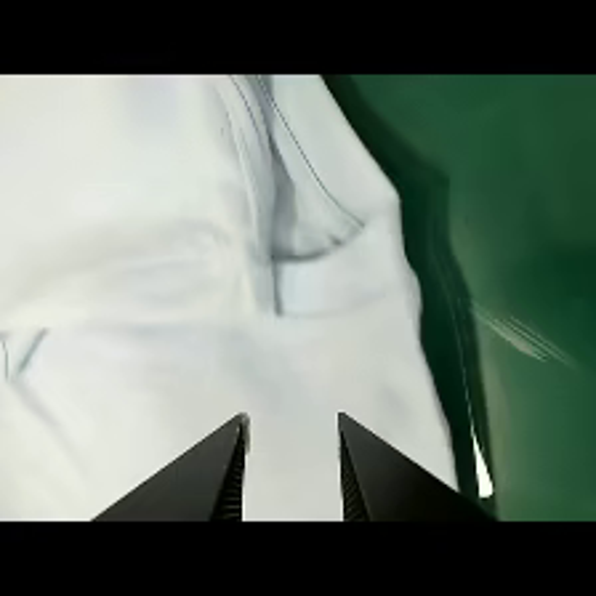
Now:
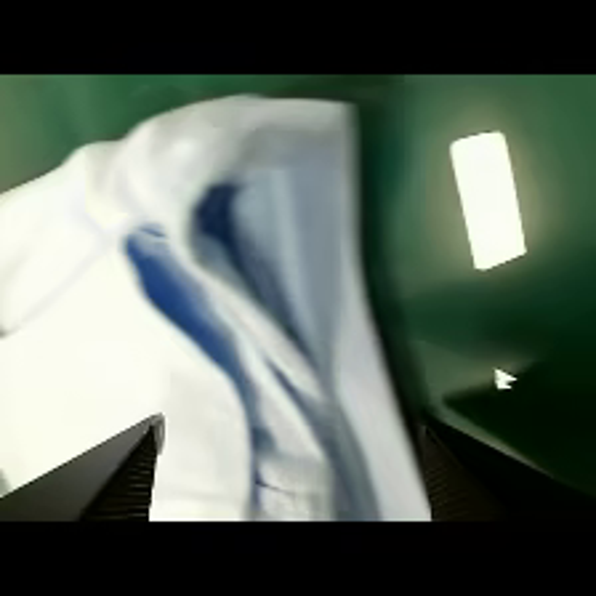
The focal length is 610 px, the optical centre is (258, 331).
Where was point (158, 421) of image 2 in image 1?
moved
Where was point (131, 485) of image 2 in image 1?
on the gripper
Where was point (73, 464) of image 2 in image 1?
on the gripper
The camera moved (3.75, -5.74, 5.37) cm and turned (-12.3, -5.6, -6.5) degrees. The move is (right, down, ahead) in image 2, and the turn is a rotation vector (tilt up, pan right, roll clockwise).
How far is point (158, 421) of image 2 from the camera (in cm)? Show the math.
Same point in image 1: it moved, so can't triangulate
Depth ≈ 19.1 cm
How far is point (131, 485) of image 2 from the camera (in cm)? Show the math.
Same point in image 1: it moves with the camera, so can't triangulate
Depth ≈ 16.7 cm
